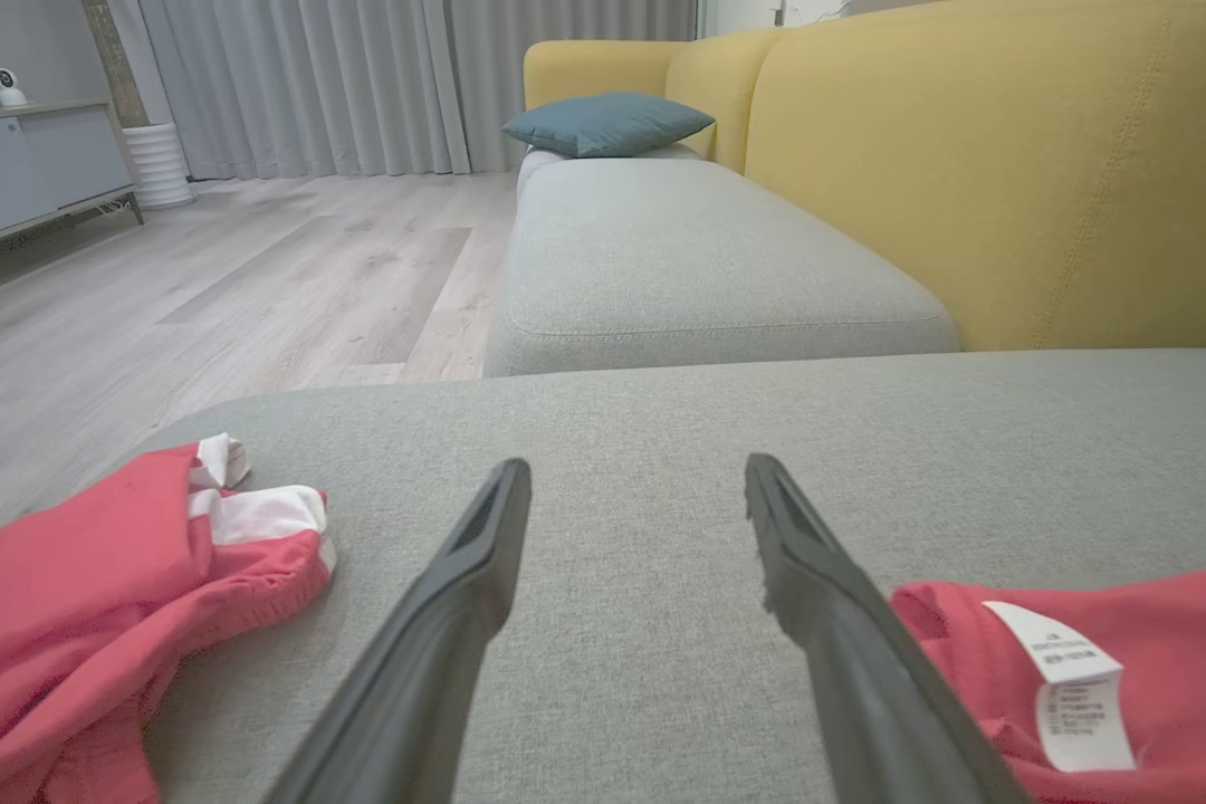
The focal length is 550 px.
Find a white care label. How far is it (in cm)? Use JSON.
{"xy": [1079, 707], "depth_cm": 16.8}
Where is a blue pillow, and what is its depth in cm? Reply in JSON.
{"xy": [618, 124], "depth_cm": 152.0}
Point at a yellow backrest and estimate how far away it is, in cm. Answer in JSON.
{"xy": [1069, 152], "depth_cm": 53.2}
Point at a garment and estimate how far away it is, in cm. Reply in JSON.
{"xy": [161, 565], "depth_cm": 18.4}
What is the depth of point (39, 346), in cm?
129.1
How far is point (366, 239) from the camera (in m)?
2.09
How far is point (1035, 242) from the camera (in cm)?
58.0
